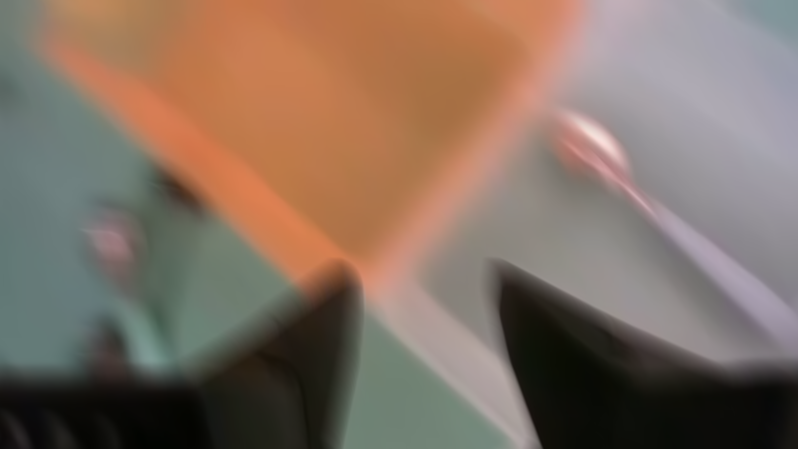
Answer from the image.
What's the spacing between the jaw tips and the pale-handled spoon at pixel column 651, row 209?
6.6 in
